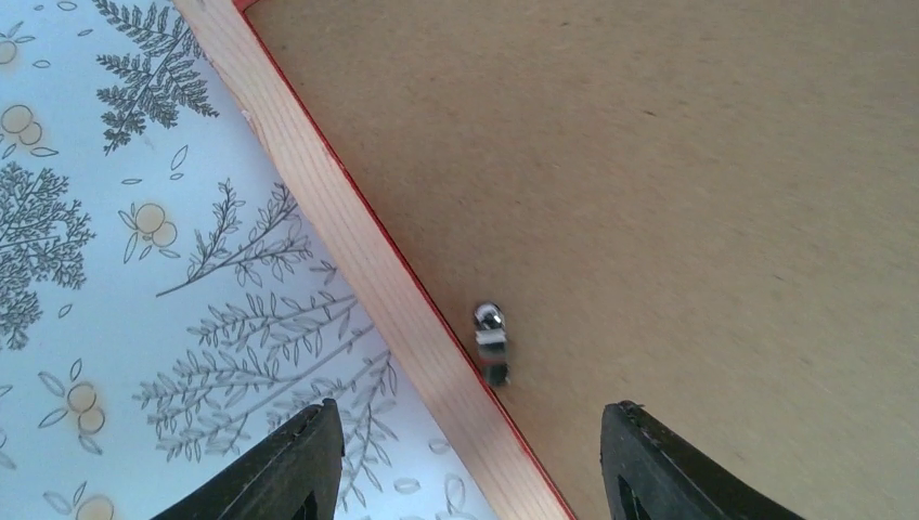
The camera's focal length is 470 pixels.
### Estimate how far from the lens the small metal clip located at (490, 341) is. Answer in millimetres. Answer in a sentence.
The small metal clip located at (490, 341) lies at roughly 128 millimeters from the camera.

### Left/right offset of the small metal clip located at (490, 341) with respect to the end effector (millimetres)? Answer in a sentence.
For the fingers to line up with the small metal clip located at (490, 341), the hand should shift 6 millimeters to the right.

